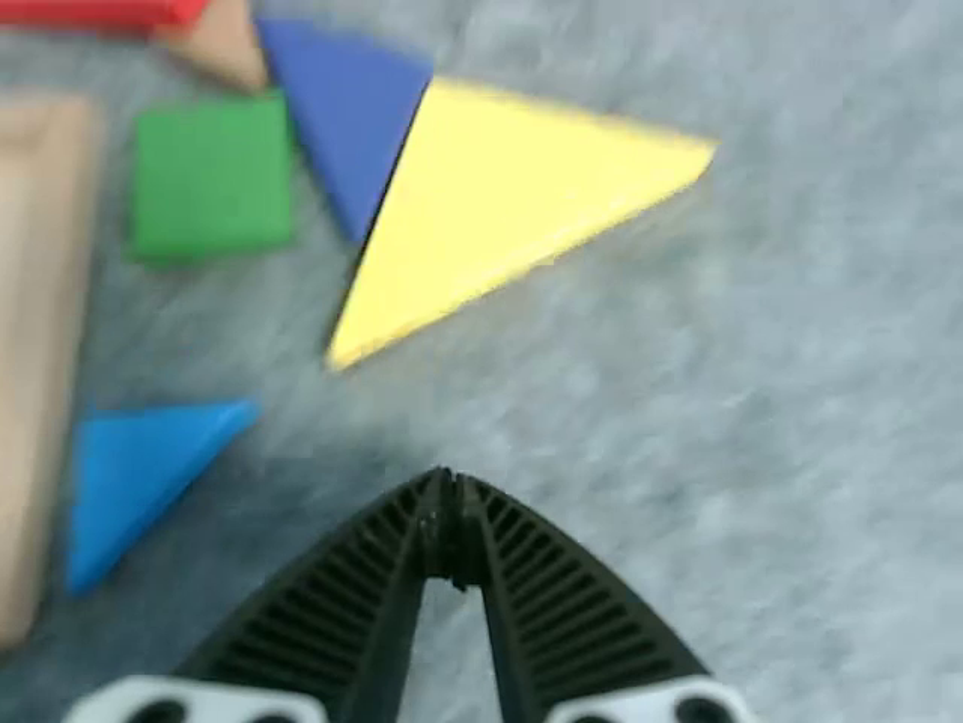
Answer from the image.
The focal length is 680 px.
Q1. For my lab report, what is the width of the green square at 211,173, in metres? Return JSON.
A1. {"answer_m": 0.037}

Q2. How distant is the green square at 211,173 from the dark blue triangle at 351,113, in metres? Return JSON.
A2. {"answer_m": 0.035}

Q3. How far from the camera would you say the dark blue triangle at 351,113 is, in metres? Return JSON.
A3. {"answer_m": 0.161}

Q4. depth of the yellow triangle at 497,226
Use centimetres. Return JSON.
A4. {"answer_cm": 15.5}

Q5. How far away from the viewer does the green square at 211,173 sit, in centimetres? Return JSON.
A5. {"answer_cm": 15.7}

